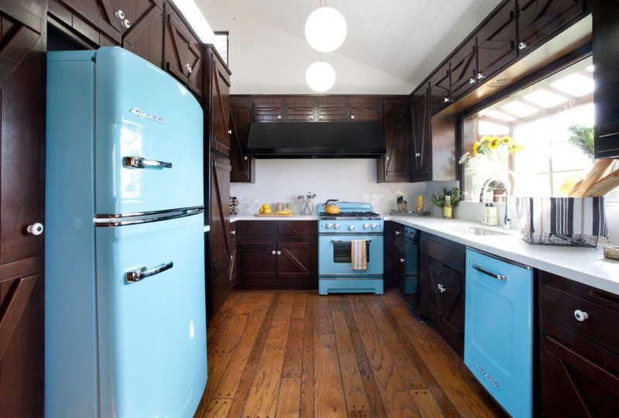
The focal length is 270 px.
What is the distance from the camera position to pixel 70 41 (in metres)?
1.11

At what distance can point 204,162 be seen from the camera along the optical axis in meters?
2.19

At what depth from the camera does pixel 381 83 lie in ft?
12.6

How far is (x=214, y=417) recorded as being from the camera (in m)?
1.38

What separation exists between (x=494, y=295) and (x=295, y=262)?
2.25 m

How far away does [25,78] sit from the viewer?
816 millimetres

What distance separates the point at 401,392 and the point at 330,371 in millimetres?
446

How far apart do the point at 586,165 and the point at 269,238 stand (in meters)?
2.86

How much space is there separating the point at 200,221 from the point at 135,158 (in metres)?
0.59

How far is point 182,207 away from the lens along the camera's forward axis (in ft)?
3.98

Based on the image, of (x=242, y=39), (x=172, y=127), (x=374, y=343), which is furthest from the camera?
(x=242, y=39)

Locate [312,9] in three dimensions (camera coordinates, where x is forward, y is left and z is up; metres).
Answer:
(3.26, -0.04, 2.44)

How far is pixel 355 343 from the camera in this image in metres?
2.10

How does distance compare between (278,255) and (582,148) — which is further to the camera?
(278,255)

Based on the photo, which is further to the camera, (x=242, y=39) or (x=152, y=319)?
(x=242, y=39)

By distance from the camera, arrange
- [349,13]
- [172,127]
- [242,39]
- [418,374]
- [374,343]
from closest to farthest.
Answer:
[172,127], [418,374], [374,343], [349,13], [242,39]

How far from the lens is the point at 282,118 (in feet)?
11.7

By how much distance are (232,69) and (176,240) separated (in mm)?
3515

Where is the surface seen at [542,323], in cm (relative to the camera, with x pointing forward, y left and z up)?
(111, -97, -48)

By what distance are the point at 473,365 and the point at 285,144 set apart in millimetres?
2838

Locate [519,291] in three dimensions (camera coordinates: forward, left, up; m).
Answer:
(1.20, -0.95, -0.37)

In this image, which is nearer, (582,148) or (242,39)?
(582,148)

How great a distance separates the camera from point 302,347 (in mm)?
2053
